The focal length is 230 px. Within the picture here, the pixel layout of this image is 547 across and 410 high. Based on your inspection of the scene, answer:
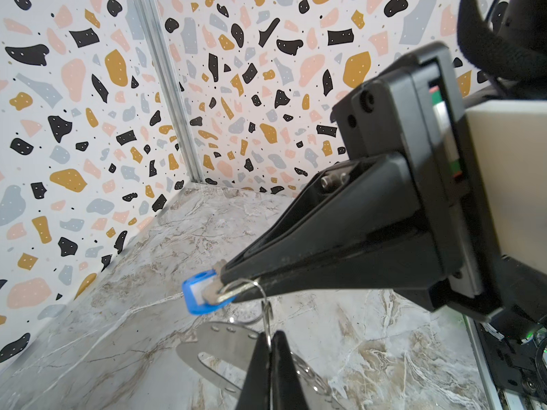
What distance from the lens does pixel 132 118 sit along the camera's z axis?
1.865 ft

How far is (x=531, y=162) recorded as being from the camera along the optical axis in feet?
0.217

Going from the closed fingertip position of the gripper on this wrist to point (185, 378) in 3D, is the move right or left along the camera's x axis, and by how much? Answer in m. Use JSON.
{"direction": "left", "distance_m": 0.135}

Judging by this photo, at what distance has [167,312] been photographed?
42.6cm

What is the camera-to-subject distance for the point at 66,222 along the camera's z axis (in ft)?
1.485

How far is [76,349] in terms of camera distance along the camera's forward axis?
38.0 centimetres

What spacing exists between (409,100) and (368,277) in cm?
5.8

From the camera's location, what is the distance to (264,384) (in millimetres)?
65

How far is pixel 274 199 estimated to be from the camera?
26.48 inches

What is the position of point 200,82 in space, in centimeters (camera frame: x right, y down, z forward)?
(-19.8, -31.0, 63.7)

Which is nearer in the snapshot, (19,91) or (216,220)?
(19,91)

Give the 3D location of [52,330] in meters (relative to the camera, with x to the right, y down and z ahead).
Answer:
(-0.426, 0.226, 0.421)

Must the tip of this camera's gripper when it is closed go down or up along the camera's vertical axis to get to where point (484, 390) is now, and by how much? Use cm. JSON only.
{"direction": "down", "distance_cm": 19.1}

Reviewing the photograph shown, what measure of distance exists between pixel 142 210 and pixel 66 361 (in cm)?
34.9

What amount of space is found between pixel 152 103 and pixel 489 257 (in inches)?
28.34

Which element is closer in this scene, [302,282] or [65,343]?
[302,282]

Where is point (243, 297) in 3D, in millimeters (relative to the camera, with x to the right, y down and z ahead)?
(-12, 35, 92)

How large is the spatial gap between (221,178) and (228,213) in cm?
20.9

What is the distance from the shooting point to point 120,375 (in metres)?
0.350

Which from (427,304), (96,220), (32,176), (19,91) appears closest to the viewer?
(427,304)

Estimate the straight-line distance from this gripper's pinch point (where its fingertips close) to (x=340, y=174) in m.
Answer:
0.079

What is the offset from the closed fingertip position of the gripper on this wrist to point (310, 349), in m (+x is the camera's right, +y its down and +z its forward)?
(0.064, 0.167, 0.278)

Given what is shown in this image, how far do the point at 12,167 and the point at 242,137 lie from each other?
48.1cm

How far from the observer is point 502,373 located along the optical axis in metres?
0.327

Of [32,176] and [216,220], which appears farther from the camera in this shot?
[216,220]

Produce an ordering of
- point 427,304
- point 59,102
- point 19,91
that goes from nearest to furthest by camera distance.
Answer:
point 427,304 → point 19,91 → point 59,102

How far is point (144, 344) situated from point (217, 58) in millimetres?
610
